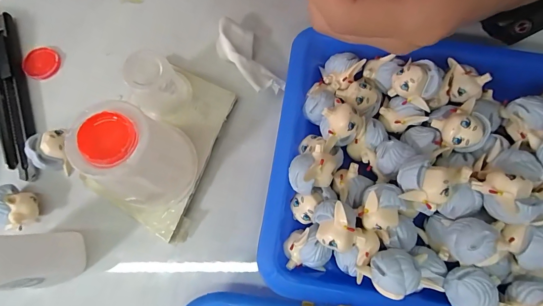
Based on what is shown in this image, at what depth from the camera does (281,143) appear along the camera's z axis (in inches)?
7.56

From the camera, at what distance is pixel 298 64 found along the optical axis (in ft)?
0.677

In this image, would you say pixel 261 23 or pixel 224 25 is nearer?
pixel 224 25

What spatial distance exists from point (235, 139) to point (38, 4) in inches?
7.91

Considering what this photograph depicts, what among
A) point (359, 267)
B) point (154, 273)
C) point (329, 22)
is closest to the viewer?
point (329, 22)

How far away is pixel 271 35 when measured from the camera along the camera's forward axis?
24.5 cm

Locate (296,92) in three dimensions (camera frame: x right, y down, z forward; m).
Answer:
(0.016, -0.039, 0.202)

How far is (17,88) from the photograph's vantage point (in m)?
0.224

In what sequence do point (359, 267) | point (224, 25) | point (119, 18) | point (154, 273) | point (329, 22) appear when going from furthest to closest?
point (119, 18), point (224, 25), point (154, 273), point (359, 267), point (329, 22)

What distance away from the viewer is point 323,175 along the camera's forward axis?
0.171m

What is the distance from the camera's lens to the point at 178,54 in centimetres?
23.7

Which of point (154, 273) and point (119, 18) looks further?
point (119, 18)

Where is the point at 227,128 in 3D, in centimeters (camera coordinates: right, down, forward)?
(-3.2, -1.7, 22.2)

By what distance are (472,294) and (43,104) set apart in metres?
0.297

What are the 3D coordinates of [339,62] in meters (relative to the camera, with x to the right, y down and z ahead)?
(0.045, -0.061, 0.208)

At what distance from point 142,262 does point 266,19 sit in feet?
0.656

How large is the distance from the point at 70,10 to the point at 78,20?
1.3 centimetres

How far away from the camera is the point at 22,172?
21.0cm

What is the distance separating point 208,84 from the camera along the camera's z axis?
22.2 cm

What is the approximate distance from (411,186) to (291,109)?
83 millimetres

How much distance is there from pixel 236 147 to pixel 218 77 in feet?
0.183

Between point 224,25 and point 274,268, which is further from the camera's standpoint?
point 224,25

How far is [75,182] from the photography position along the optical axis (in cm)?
21.3
